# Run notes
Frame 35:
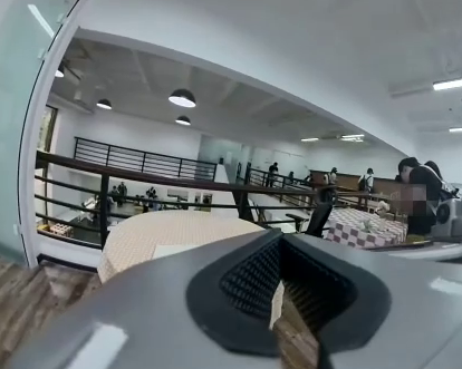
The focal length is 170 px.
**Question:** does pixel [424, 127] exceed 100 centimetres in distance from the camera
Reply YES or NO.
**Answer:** YES

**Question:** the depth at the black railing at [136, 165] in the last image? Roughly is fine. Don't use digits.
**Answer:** Seven hundred fifty centimetres

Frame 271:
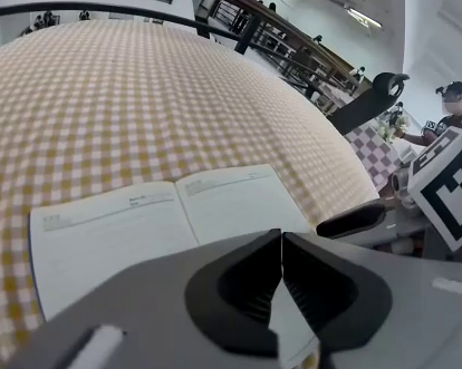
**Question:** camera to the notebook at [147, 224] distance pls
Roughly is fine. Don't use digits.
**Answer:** Sixteen centimetres

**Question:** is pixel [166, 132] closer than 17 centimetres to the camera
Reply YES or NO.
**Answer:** NO

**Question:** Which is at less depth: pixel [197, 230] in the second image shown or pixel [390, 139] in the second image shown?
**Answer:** Pixel [197, 230] in the second image shown

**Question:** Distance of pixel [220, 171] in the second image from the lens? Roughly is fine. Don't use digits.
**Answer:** Twenty-three centimetres

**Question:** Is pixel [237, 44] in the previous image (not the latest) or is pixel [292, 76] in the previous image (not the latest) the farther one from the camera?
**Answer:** Pixel [292, 76] in the previous image (not the latest)

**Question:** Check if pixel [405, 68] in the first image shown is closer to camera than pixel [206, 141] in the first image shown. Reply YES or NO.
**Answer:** YES

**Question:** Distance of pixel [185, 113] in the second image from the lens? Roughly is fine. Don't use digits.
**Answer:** Twenty-seven centimetres

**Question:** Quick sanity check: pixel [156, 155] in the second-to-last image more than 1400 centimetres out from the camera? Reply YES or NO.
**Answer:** NO

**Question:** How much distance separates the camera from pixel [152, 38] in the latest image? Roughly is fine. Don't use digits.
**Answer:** Thirty-eight centimetres

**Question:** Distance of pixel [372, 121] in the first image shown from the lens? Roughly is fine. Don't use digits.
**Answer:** Two hundred fifty-five centimetres

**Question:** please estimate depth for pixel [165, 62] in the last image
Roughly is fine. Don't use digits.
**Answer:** Thirty-four centimetres

